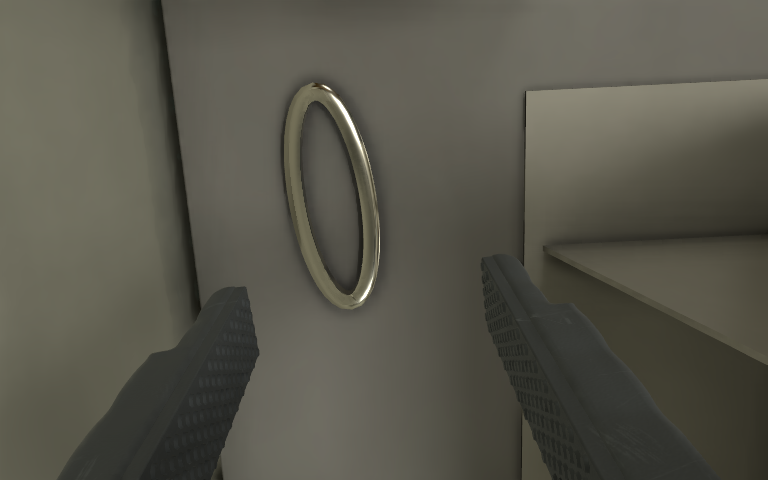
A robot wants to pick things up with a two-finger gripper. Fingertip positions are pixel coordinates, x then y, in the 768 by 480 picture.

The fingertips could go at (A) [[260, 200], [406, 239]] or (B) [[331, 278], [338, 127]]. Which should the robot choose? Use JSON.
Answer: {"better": "A", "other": "too_narrow"}

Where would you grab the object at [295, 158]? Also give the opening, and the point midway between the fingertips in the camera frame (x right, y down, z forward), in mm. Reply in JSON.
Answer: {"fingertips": [[270, 205], [397, 191]], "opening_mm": 68, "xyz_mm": [-27, -22, 344]}

